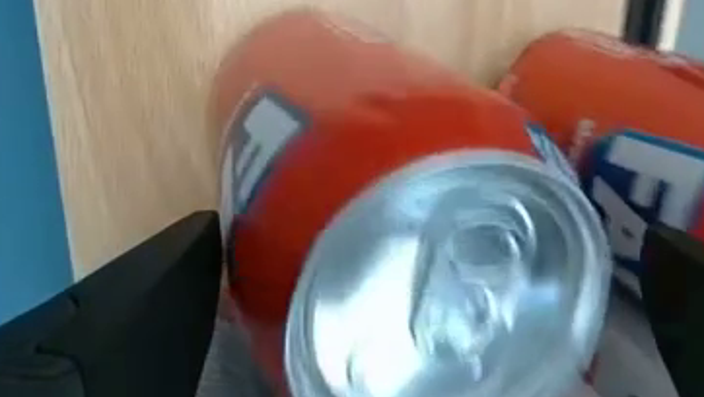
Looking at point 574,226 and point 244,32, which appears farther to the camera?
point 244,32

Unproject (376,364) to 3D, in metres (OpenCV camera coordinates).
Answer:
(0.004, 0.028, 0.110)

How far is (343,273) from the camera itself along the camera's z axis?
0.338ft

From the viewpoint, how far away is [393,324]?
110 millimetres

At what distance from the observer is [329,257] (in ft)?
0.332

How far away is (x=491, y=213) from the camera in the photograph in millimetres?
106

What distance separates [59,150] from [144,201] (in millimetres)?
31

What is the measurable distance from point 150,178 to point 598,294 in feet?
0.492

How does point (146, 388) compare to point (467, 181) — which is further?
point (467, 181)

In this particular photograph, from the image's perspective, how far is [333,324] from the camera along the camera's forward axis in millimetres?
105

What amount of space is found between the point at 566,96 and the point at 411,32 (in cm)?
6.1

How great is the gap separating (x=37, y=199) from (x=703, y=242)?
0.243m

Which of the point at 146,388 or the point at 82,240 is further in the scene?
the point at 82,240

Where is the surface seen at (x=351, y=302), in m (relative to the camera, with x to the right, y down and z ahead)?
(0.000, 0.017, 0.106)

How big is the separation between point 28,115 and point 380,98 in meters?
0.187

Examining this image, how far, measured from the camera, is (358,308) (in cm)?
10.7

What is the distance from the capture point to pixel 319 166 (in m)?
0.104

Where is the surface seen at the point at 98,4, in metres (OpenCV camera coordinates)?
(-0.076, -0.058, 0.189)

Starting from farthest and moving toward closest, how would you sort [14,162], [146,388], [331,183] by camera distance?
[14,162], [331,183], [146,388]

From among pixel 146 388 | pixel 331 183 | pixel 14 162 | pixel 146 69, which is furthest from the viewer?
pixel 14 162

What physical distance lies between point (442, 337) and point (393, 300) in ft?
0.040

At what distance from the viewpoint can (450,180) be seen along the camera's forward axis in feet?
0.328

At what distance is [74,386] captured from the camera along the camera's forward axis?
0.065 meters
